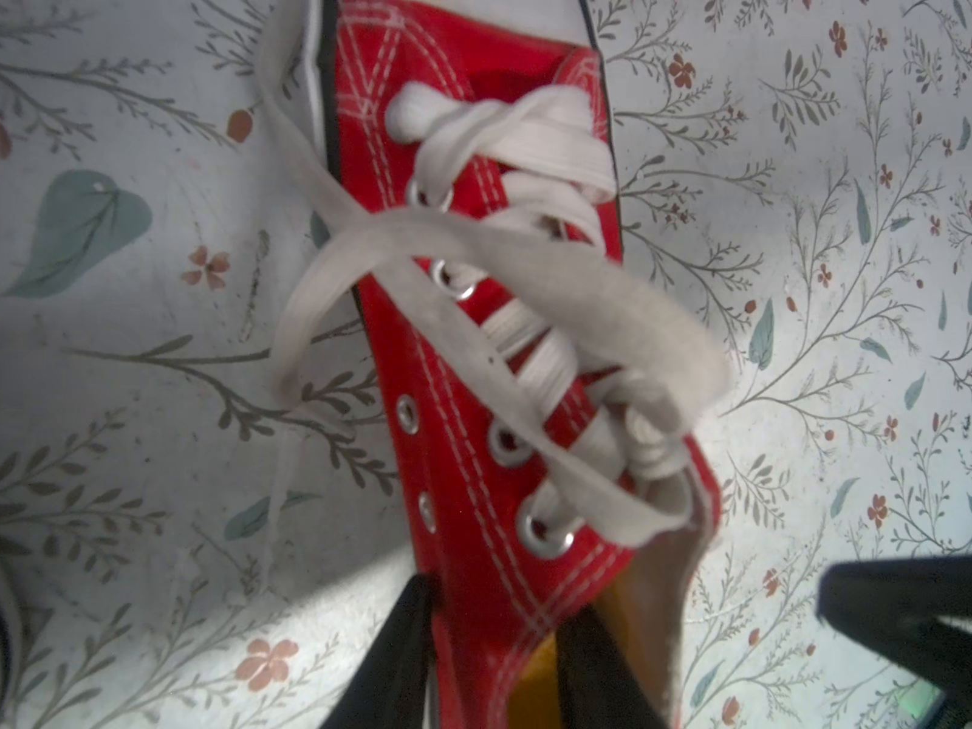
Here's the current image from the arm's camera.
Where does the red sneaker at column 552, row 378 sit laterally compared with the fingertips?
Right: 0.5 inches.
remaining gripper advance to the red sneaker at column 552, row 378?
0.3 inches.
